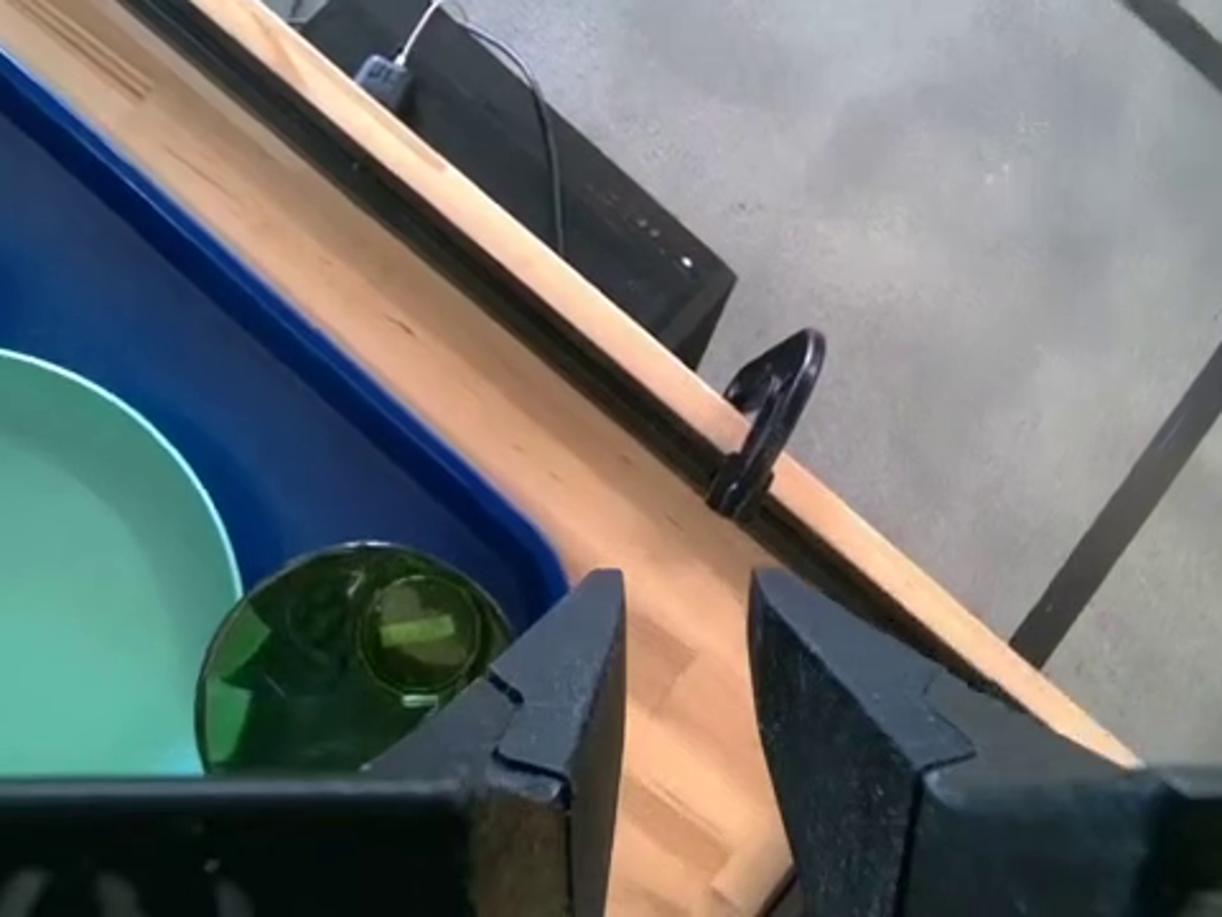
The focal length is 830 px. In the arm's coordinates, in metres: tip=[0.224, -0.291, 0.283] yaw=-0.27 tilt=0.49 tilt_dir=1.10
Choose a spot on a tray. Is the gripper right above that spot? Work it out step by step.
Tray: pixel (21, 250)
Spot straight below the gripper: (574, 569)
Offset right in the image ≈ -0.255 m
Offset up in the image ≈ 0.142 m
Image right, in the arm's axes = (cos(yaw), sin(yaw)) = (cos(-0.27), sin(-0.27)) = (0.964, -0.267)
Image up, in the arm's axes = (-sin(yaw), cos(yaw)) = (0.267, 0.964)
Move = offset right * image right + offset up * image up = -0.255 * (0.964, -0.267) + 0.142 * (0.267, 0.964) = (-0.208, 0.205) m
Goal = tip + move = (0.224, -0.291) + (-0.208, 0.205) = (0.016, -0.086) m
Distance to move = sqrt((-0.208)^2 + 0.205^2) = 0.292 m
Lined up (within 0.02 m)? 0.292 >= 0.02, so no
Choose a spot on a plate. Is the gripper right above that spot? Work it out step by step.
Plate: pixel (16, 589)
Spot straight below the gripper: (574, 569)
Offset right in the image ≈ -0.247 m
Offset up in the image ≈ -0.010 m
Image right, in the arm's axes = (cos(yaw), sin(yaw)) = (cos(-0.27), sin(-0.27)) = (0.964, -0.267)
Image up, in the arm's axes = (-sin(yaw), cos(yaw)) = (0.267, 0.964)
Move = offset right * image right + offset up * image up = -0.247 * (0.964, -0.267) + (-0.010) * (0.267, 0.964) = (-0.241, 0.056) m
Goal = tip + move = (0.224, -0.291) + (-0.241, 0.056) = (-0.017, -0.235) m
Distance to move = sqrt((-0.241)^2 + 0.056^2) = 0.247 m
Lined up (within 0.02 m)? 0.247 >= 0.02, so no
